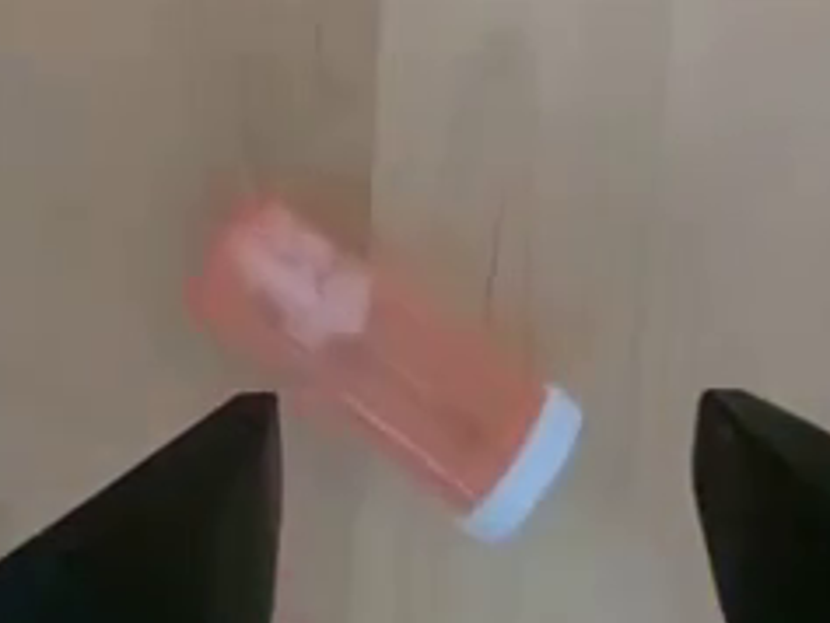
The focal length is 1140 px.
Q: If a box is put right beside the white cap at (516, 495) on its right-hand side in the picture, is it horizontally closer to the slim pink translucent plastic bottle at (327, 320) than the white cap at (516, 495) is?
A: no
Q: Which is nearer to bumping into the bottom border of the picture: the white cap at (516, 495) or the slim pink translucent plastic bottle at (327, 320)?
A: the white cap
